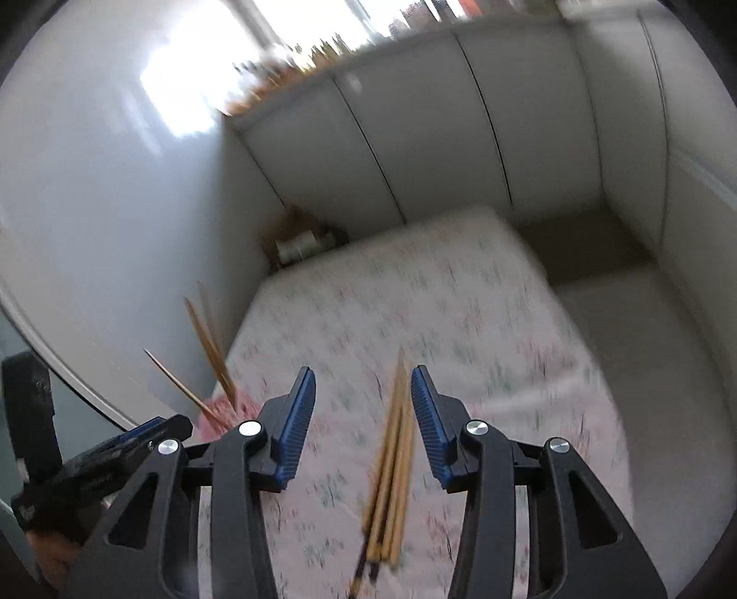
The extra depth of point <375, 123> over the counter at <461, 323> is 385 millimetres.
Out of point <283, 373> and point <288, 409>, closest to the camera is point <288, 409>.
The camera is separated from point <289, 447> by 72 millimetres.
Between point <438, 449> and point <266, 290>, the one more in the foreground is point <438, 449>.
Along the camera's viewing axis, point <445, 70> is 586 millimetres out.
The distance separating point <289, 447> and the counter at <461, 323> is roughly 330 millimetres.
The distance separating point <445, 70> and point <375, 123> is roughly 285 millimetres.
